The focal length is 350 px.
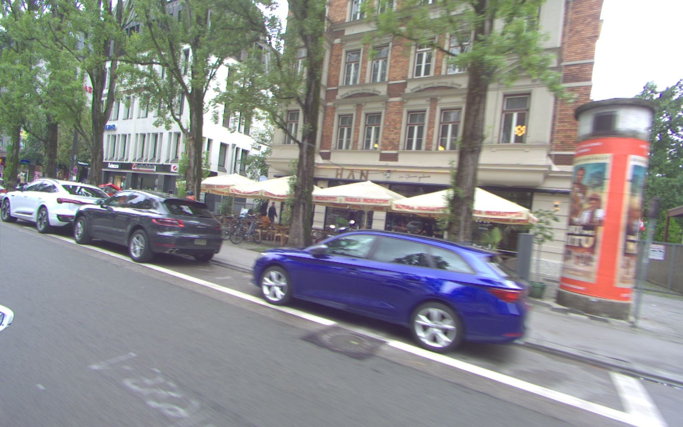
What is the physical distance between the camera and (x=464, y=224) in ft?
30.3

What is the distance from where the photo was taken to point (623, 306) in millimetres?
7652

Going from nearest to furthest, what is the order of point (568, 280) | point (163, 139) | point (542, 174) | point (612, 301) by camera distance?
point (612, 301), point (568, 280), point (542, 174), point (163, 139)

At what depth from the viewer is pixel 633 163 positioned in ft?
25.3

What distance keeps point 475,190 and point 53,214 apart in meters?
11.9

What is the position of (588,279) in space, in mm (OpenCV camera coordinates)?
(5553, 1227, 7955)

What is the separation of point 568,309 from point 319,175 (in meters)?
15.1

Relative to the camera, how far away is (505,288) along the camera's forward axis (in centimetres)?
431

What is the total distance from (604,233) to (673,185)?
3452cm

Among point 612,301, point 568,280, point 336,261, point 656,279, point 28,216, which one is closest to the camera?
point 336,261

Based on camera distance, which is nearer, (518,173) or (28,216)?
(28,216)

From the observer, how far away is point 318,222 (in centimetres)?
2078

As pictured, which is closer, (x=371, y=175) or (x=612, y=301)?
(x=612, y=301)

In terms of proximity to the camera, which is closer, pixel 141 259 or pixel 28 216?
pixel 141 259

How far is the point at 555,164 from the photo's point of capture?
47.9 feet

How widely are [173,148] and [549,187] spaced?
27084mm

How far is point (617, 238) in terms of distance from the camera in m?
7.75

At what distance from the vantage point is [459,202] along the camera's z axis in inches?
365

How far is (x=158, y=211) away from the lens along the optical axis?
25.8 ft

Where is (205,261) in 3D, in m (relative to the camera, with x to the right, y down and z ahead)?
(-3.59, 0.95, 9.16)

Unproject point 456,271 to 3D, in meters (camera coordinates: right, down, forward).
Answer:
(1.49, 0.61, 4.59)

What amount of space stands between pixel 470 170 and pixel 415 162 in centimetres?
883

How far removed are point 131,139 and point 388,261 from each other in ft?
114
